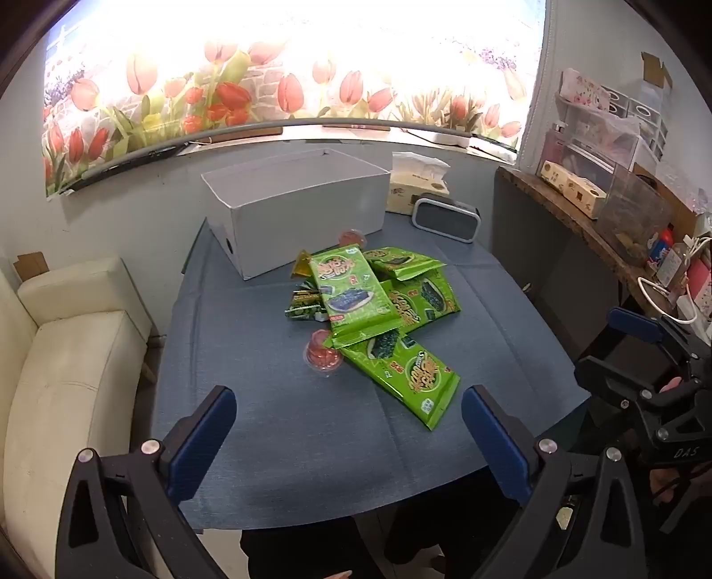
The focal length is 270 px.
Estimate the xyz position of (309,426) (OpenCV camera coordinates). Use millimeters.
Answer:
(-42, 116, 251)

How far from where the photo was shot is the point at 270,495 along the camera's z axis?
19.8cm

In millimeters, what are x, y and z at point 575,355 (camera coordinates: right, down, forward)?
(1173, 246, 1070)

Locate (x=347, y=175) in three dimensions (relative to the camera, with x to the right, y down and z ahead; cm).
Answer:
(-0.9, -27.8, 52.6)

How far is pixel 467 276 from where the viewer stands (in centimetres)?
44.2

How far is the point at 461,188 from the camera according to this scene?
0.761 metres

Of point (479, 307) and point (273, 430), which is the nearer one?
point (273, 430)

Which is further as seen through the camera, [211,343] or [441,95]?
[441,95]

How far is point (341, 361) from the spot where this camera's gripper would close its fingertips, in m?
0.176

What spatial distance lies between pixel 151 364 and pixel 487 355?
3.750ft

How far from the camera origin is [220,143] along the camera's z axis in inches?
21.64

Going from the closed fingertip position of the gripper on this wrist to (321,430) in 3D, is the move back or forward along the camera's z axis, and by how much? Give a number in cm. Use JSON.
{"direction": "forward", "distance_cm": 11.8}

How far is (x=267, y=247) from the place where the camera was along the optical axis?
376mm

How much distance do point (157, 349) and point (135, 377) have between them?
0.283 metres

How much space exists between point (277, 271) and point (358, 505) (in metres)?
0.337

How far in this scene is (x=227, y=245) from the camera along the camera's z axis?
1.287ft

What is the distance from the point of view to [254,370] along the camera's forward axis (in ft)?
0.940

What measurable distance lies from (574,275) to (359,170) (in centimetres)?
126.4

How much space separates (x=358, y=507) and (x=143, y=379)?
1.010 meters

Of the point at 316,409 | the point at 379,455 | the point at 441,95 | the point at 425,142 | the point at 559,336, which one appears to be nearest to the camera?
the point at 379,455

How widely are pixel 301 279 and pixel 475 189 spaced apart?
0.698 m

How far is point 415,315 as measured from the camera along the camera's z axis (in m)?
0.340

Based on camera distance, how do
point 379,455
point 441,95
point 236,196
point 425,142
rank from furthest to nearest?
1. point 425,142
2. point 441,95
3. point 236,196
4. point 379,455

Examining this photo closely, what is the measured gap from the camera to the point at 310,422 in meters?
0.254

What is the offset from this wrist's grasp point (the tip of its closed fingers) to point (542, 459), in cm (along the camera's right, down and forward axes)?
(5.7, 1.0, -7.3)

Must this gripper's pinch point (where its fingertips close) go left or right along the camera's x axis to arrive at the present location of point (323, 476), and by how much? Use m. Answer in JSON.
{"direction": "left", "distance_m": 0.026}

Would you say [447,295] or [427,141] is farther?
[427,141]
